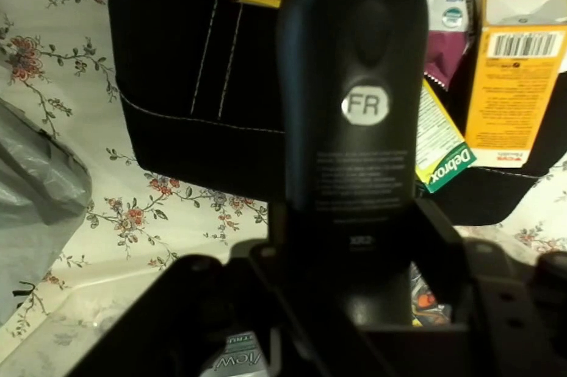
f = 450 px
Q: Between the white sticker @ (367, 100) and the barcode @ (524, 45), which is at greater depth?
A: I'd go with the barcode.
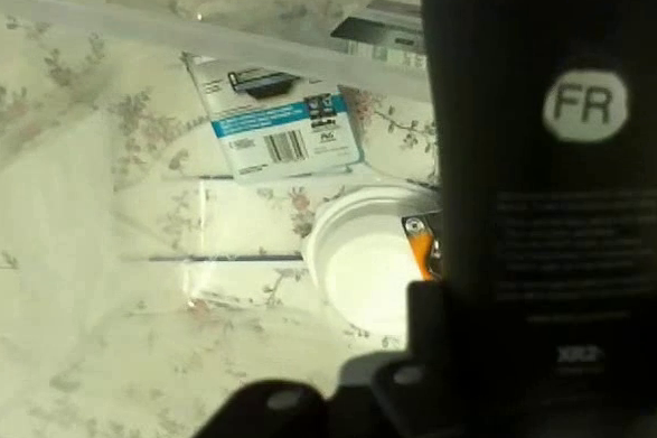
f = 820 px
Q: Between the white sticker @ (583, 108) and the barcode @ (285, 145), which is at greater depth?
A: I'd go with the barcode.
